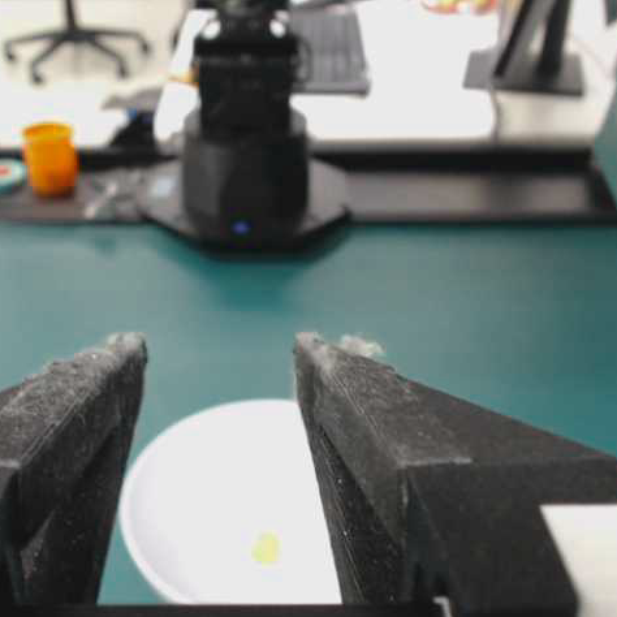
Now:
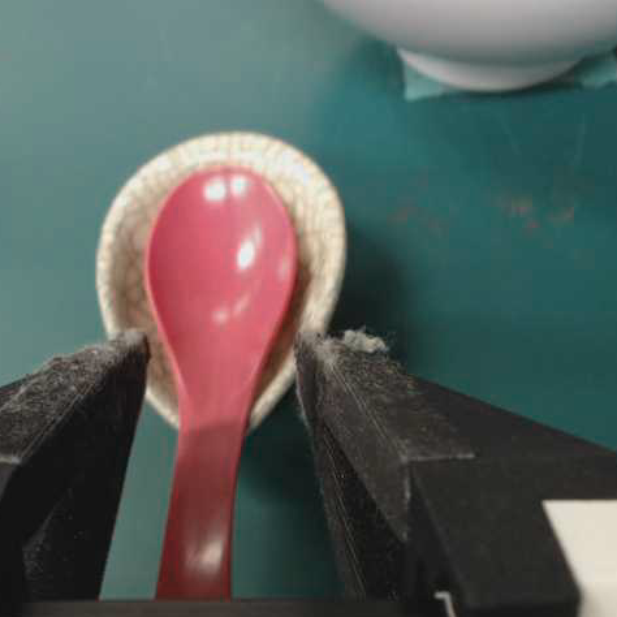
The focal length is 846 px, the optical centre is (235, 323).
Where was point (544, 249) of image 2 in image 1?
out of view
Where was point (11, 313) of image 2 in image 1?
out of view
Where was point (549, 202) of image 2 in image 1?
out of view
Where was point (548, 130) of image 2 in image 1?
out of view
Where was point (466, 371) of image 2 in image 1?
out of view
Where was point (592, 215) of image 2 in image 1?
out of view
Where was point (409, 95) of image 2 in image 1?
out of view
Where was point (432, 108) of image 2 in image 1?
out of view
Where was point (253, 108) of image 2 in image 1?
out of view
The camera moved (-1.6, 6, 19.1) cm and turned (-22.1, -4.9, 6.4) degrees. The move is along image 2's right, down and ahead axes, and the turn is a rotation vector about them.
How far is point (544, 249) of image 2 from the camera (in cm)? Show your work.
In image 1: out of view, so can't triangulate
Depth: about 22.6 cm
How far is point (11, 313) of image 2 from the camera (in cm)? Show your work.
In image 1: out of view, so can't triangulate
Depth: about 24.5 cm
